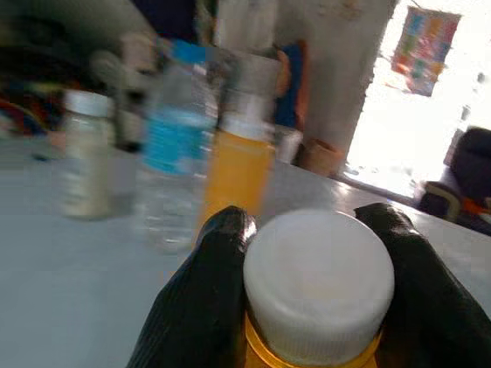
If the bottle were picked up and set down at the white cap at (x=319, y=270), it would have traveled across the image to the right.
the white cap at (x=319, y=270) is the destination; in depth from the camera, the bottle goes closer
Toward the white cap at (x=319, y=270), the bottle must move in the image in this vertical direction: down.
